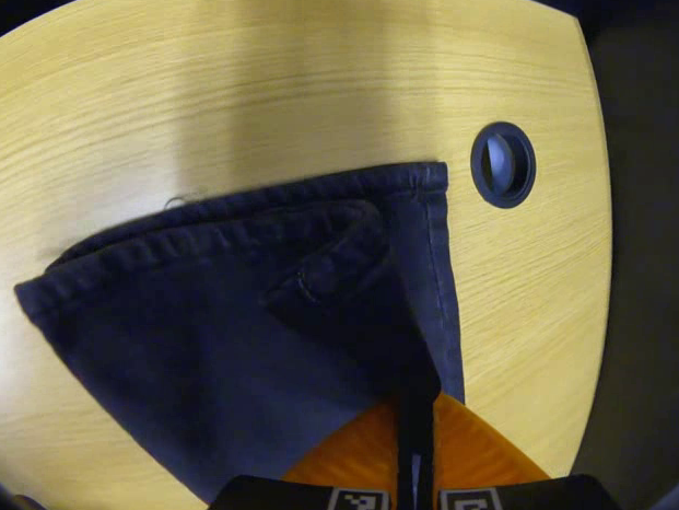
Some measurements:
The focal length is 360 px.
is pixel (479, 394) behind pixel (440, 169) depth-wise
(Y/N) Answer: Y.
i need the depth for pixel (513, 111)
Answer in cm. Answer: 19.5 cm, roughly.
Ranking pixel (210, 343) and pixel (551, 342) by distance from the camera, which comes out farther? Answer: Pixel (551, 342) is more distant.
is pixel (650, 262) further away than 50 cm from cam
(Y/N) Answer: N.
